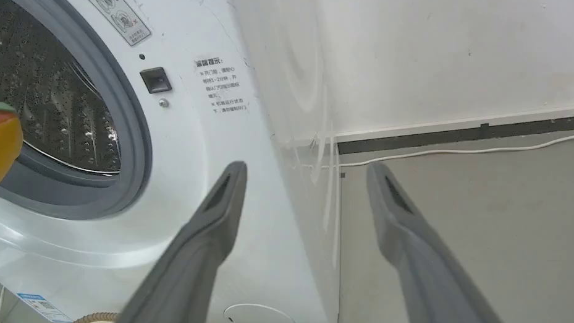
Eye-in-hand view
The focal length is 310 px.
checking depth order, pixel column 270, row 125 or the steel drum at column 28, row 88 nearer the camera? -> pixel column 270, row 125
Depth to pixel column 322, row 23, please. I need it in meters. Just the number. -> 0.698
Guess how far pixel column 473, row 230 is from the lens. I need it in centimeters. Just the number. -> 60.8
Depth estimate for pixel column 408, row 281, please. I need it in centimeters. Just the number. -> 7.5
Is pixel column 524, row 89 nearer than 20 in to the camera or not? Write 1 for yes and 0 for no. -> 0
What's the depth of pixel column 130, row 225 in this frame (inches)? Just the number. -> 16.2
